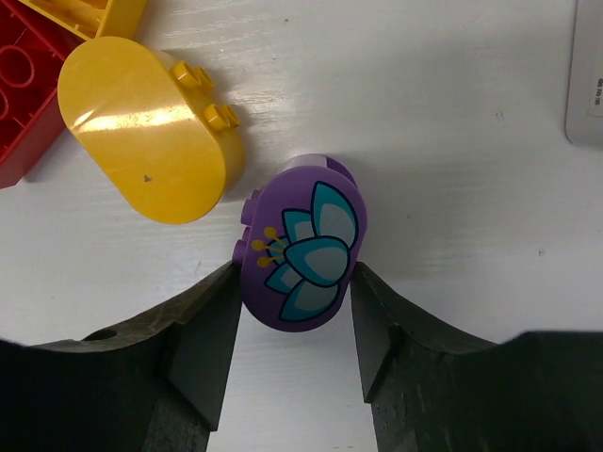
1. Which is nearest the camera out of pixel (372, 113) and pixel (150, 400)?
Between pixel (372, 113) and pixel (150, 400), the lens is nearest to pixel (150, 400).
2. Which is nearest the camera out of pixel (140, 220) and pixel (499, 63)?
Between pixel (140, 220) and pixel (499, 63), the lens is nearest to pixel (499, 63).
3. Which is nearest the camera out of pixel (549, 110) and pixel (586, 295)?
Between pixel (549, 110) and pixel (586, 295), the lens is nearest to pixel (549, 110).
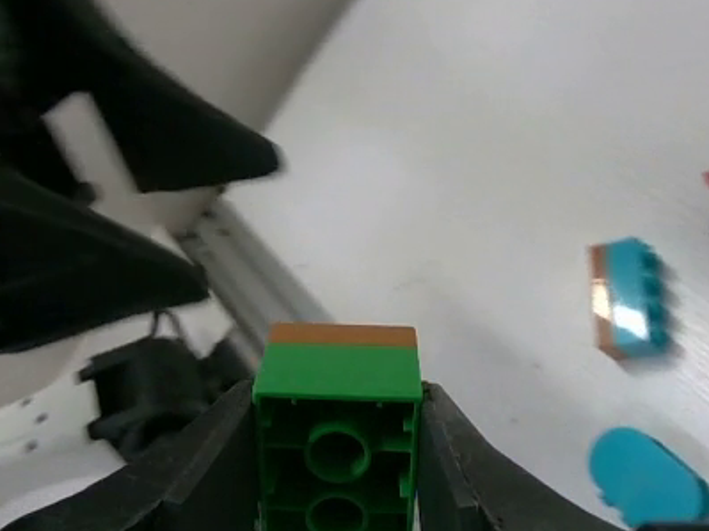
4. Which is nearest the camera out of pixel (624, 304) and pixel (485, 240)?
Between pixel (624, 304) and pixel (485, 240), the lens is nearest to pixel (624, 304).
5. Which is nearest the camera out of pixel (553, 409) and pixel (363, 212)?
Between pixel (553, 409) and pixel (363, 212), the lens is nearest to pixel (553, 409).
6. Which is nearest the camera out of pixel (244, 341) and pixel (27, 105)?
Between pixel (244, 341) and pixel (27, 105), the lens is nearest to pixel (27, 105).
